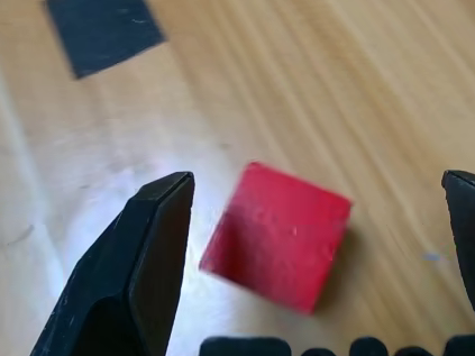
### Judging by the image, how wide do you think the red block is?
3.8 centimetres.

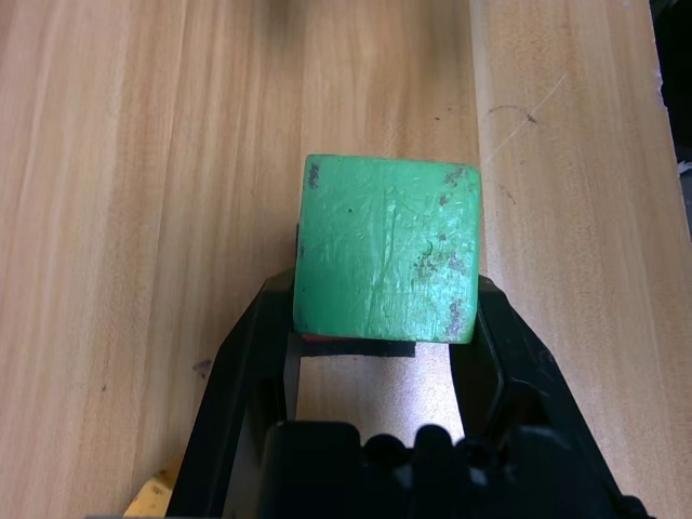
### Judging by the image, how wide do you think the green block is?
3.9 centimetres.

